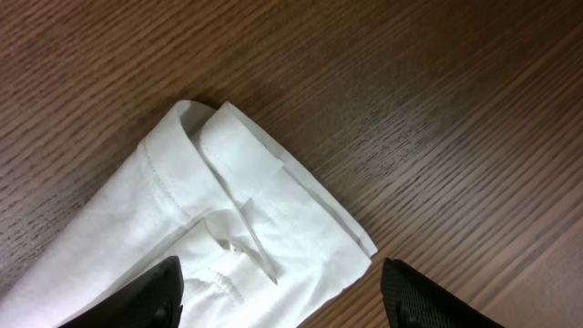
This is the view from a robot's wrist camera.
Could you estimate how far the spot at (420, 131) is from the camera?
0.182 meters

Say the depth of the spot at (99, 71).
0.135 meters

How far off is the spot at (490, 110) from the spot at (420, 131)?
0.054 meters

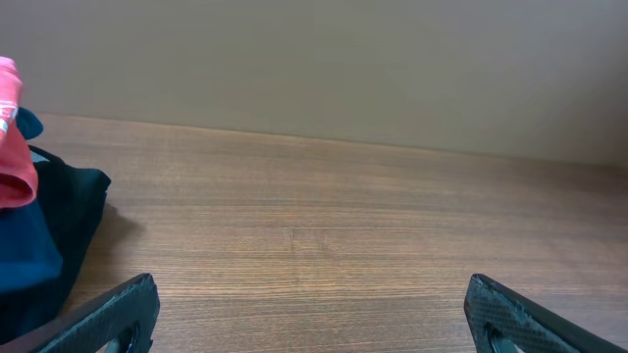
Could you estimate how far the spot at (382, 23) is from the camera?
0.527 meters

Say the depth of the spot at (142, 261).
0.304 meters

How far off is the spot at (221, 119) from the spot at (334, 262)?
0.362 meters

